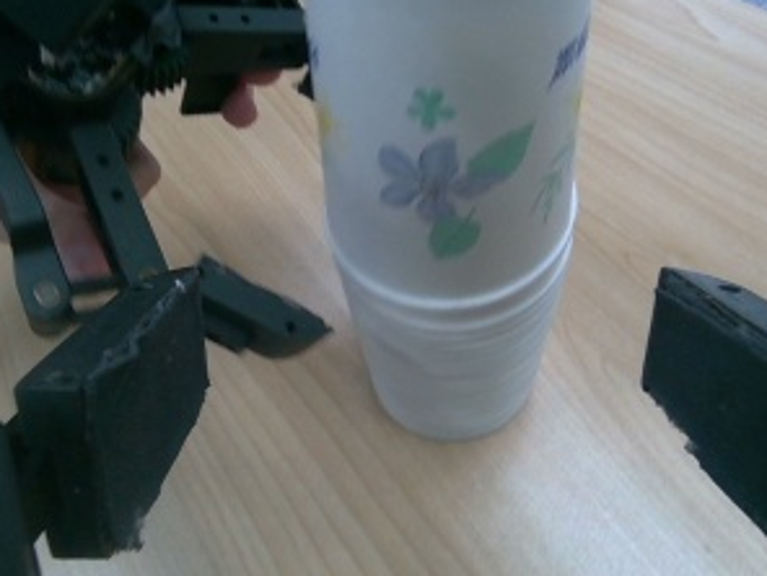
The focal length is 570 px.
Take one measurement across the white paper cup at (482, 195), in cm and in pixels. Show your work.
Physical span ≈ 6.0 cm
Endpoints: (327, 195), (573, 195)
Apparent span = 573 − 327 = 246 px
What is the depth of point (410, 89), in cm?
10.4
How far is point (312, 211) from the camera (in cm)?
31.3
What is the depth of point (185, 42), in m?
0.171
